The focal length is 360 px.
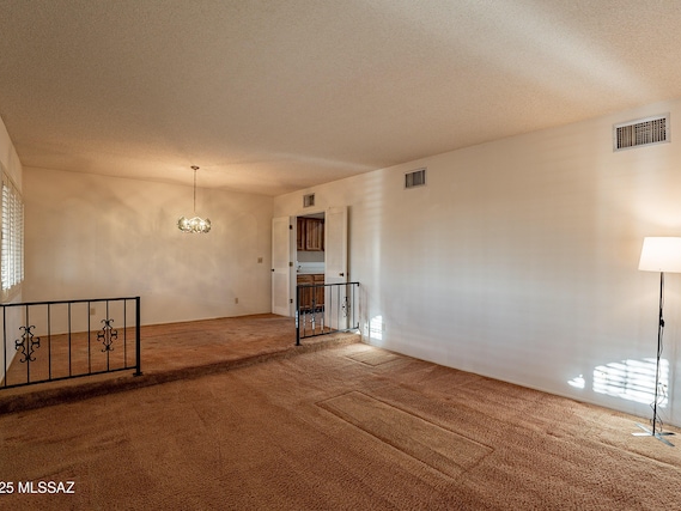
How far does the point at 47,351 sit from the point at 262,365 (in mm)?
2911

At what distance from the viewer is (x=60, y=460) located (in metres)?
2.55

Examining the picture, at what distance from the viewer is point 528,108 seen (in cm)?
324

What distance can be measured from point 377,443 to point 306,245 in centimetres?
638

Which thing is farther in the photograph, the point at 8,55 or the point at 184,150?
the point at 184,150

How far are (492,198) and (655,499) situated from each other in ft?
9.85

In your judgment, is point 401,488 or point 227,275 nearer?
point 401,488

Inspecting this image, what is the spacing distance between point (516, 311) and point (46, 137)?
5.71 meters

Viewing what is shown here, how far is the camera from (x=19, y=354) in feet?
15.4

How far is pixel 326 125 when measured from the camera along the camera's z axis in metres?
3.78

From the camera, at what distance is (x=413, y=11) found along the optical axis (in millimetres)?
1998

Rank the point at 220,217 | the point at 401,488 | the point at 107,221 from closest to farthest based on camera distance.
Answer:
the point at 401,488, the point at 107,221, the point at 220,217

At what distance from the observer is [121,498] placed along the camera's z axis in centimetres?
214

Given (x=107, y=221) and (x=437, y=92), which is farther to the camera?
(x=107, y=221)

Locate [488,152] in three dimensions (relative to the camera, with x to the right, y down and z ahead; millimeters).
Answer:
(1777, -1229, 4203)

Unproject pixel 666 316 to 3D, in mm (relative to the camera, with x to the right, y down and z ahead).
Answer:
(2811, 526, 2981)

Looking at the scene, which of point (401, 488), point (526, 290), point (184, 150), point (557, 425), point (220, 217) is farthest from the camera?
point (220, 217)

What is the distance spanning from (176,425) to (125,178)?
16.1 feet

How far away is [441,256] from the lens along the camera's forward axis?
4.71 metres

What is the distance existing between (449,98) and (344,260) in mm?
3462

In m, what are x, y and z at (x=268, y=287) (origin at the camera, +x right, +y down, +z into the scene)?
(-1.59, 0.72, 8.05)

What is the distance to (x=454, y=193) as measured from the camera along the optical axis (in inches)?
179

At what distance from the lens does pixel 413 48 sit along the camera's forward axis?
235cm
